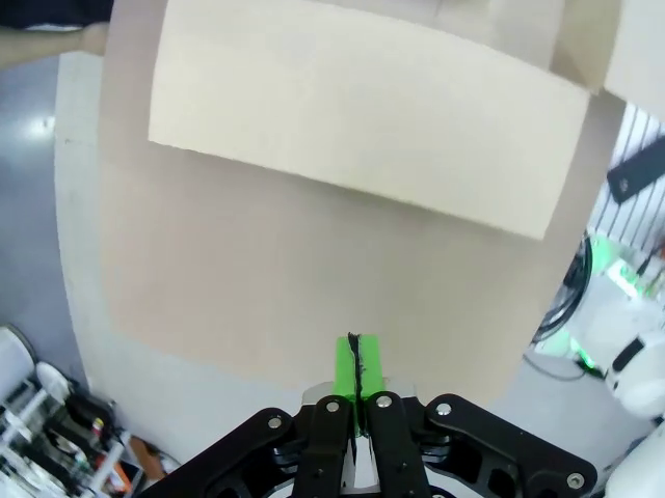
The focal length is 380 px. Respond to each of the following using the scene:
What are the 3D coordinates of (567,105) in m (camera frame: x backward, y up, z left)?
(-0.224, 0.109, -0.176)

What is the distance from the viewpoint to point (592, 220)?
0.49m

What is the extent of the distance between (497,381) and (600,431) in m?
1.80

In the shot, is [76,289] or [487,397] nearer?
[487,397]

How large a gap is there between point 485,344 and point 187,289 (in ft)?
1.29

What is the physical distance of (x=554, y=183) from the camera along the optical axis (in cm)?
24.8

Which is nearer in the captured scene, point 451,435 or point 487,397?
point 451,435

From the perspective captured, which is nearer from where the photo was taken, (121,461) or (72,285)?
(72,285)

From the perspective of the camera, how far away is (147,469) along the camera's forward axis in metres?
2.22

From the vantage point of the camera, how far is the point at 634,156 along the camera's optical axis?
43.2cm

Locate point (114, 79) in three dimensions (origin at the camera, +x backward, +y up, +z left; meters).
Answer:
(-0.362, 0.206, 0.256)

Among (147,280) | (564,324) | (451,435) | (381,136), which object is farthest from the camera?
(564,324)

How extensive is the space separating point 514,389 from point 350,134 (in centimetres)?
155.4

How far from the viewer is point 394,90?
0.786ft

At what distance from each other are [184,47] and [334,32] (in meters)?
0.12

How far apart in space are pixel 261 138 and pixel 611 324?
521 millimetres

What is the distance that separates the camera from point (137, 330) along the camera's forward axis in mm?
517

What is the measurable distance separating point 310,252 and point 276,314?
99mm

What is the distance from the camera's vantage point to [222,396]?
178.3 centimetres

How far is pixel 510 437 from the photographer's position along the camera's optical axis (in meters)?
0.08

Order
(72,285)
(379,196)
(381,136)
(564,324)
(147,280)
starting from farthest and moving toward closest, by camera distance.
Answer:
(72,285), (564,324), (147,280), (379,196), (381,136)

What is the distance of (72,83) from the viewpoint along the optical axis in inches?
48.65

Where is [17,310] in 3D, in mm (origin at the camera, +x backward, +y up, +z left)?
(-1872, -389, 2102)
